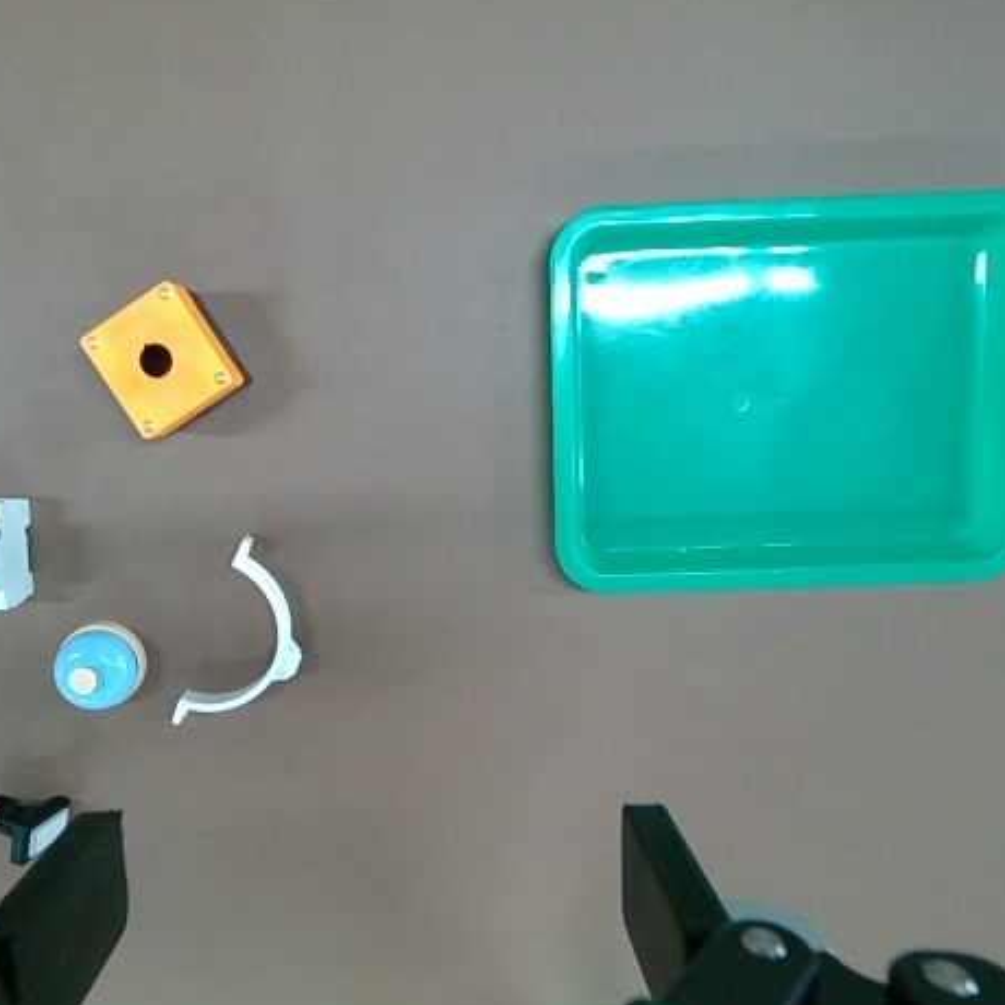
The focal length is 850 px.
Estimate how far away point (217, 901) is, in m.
0.67
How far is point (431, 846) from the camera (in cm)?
65.9
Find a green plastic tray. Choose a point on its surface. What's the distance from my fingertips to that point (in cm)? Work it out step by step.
Where the fingertips would meet: at (373, 822), depth ≈ 16.4 cm
Green plastic tray: at (796, 381), depth ≈ 59.8 cm
Forward = object depth - fingertip depth = 59.8 - 16.4 = 43.4 cm
Right of the fingertips ≈ 27.2 cm
Down from the fingertips ≈ -15.5 cm
Straight-line distance = √(forward² + right² + down²) = √(43.4² + 27.2² + (-15.5)²) = 53.5 cm
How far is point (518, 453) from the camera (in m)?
0.61
